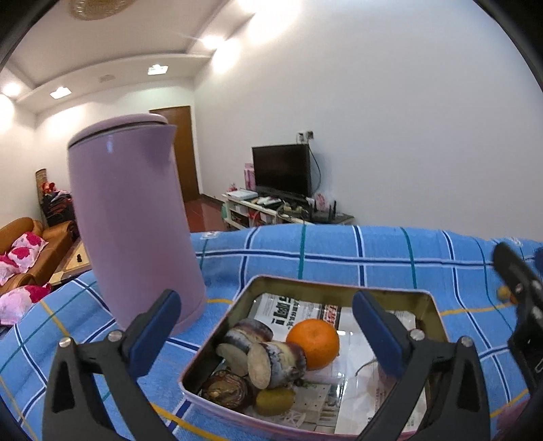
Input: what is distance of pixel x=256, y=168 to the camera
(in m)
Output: 2.138
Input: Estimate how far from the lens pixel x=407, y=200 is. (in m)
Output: 1.107
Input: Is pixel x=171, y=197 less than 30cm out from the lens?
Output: Yep.
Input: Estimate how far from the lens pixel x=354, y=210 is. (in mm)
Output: 1484
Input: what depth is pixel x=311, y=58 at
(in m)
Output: 1.281
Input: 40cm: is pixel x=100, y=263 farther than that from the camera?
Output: Nope.
